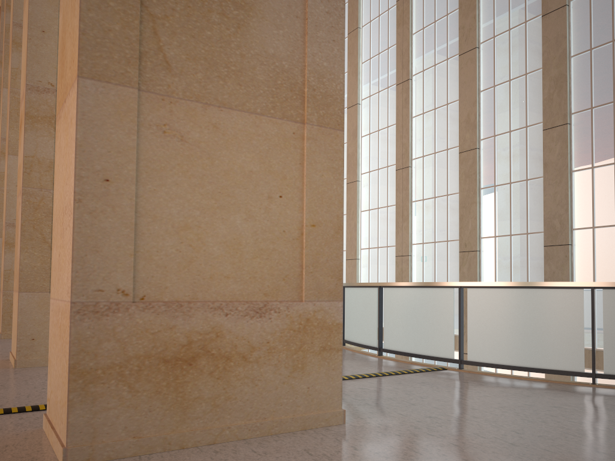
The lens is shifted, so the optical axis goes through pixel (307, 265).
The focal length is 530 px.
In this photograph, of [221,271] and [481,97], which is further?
[481,97]

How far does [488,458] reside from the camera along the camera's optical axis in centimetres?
507

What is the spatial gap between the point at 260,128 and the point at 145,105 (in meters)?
1.27

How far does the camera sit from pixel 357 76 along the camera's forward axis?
78.6ft

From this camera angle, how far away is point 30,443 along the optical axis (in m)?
5.37

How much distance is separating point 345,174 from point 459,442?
20125mm

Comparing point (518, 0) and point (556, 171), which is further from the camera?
point (518, 0)

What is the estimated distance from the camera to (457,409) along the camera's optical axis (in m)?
7.16

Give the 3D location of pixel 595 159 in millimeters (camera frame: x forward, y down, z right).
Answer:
(14749, -2942, 7992)

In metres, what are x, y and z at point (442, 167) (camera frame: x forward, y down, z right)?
(19.57, -3.59, 4.99)

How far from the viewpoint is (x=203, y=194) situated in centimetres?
551

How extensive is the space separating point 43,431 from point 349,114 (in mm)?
21077

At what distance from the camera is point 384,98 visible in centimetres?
2257

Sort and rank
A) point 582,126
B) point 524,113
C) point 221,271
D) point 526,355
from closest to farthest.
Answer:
point 221,271 < point 526,355 < point 582,126 < point 524,113

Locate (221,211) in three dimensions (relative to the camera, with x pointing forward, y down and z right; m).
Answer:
(5.62, -0.57, -0.91)

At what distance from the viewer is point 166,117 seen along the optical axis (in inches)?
210

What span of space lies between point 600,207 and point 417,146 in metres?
7.86

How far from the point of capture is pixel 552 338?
9473 mm

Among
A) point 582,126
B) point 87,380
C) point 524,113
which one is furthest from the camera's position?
point 524,113

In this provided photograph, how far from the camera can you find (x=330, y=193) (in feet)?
20.8

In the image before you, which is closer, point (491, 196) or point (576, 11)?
point (576, 11)

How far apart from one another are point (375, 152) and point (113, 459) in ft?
64.9

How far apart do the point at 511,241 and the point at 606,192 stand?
3223mm
